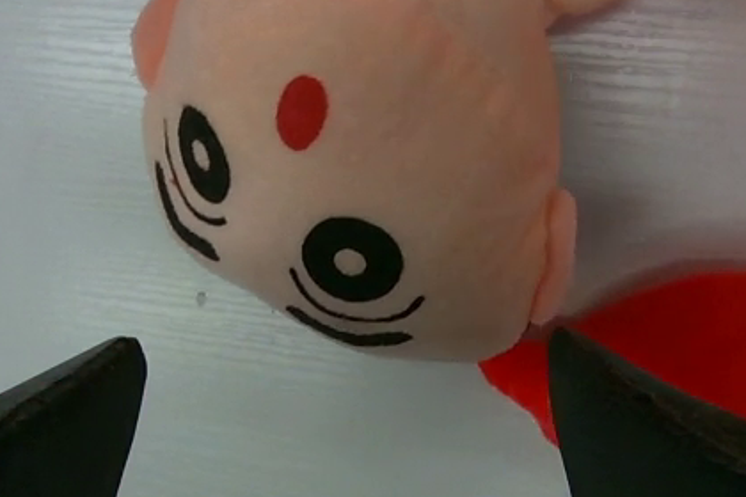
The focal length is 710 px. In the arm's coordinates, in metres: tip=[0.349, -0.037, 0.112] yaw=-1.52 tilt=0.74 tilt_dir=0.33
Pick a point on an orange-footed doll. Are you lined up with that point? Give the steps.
Orange-footed doll: pixel (356, 165)
Going straight down, the gripper lands at: (356, 336)
Gap right in the picture ≈ 0.005 m
Gap up in the picture ≈ 0.039 m
Picture right, in the arm's axes = (cos(yaw), sin(yaw)) = (cos(-1.52), sin(-1.52)) = (0.051, -0.999)
Picture up, in the arm's axes = (-sin(yaw), cos(yaw)) = (0.999, 0.051)
Move = gap right × picture right + gap up × picture up = 0.005 × (0.051, -0.999) + 0.039 × (0.999, 0.051) = (0.039, -0.003) m
New position = tip + move = (0.349, -0.037) + (0.039, -0.003) = (0.388, -0.040) m
Length of the move = √(0.039² + (-0.003)²) = 0.039 m
Lined up (within 0.02 m)? 0.039 ≥ 0.02, so no
